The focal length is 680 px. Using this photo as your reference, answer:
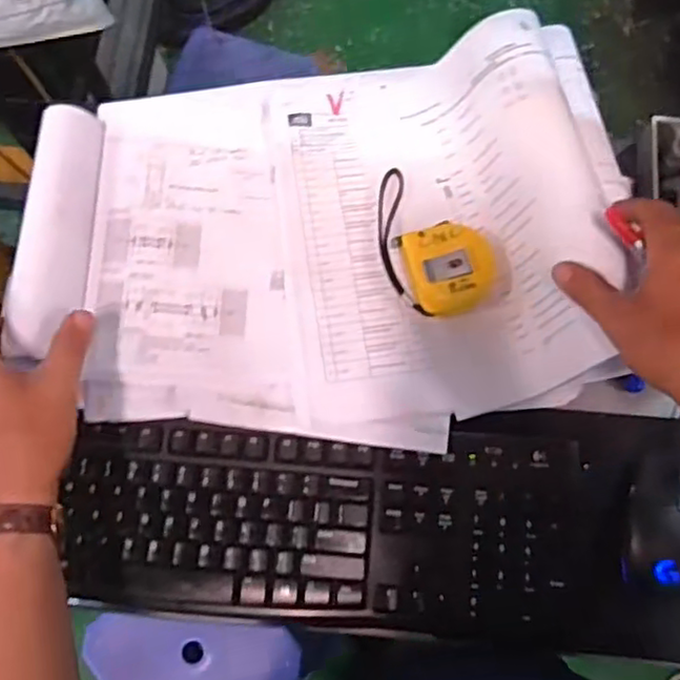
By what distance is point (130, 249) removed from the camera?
21.23 inches

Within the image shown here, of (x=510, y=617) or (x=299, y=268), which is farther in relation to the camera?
(x=299, y=268)

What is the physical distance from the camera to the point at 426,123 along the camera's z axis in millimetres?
587

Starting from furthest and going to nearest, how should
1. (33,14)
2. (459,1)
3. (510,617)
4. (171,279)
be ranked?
1. (459,1)
2. (33,14)
3. (171,279)
4. (510,617)

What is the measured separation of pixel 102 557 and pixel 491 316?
0.349 meters

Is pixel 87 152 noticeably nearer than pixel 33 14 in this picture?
Yes

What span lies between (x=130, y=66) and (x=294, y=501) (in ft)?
4.704

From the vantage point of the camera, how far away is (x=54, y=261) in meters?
0.516

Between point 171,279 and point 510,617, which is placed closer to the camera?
point 510,617

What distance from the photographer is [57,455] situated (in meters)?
0.421

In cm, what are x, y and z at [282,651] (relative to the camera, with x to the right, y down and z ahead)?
(-8.3, 44.7, 95.5)

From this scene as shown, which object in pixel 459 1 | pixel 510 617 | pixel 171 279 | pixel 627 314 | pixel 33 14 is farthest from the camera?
pixel 459 1

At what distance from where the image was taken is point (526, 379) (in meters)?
0.515

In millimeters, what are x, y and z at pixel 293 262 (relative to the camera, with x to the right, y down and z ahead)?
(-38, -63, 551)

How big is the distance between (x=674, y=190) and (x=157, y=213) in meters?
0.423

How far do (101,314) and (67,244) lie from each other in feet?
0.207

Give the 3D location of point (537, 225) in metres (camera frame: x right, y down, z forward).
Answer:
(0.148, -0.086, 0.513)

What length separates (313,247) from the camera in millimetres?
554

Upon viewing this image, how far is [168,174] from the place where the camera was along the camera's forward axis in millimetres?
568

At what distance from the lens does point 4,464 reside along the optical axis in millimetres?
405

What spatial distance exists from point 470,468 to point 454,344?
0.317ft

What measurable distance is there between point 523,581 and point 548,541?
34mm

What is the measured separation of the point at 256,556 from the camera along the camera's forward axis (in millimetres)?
487
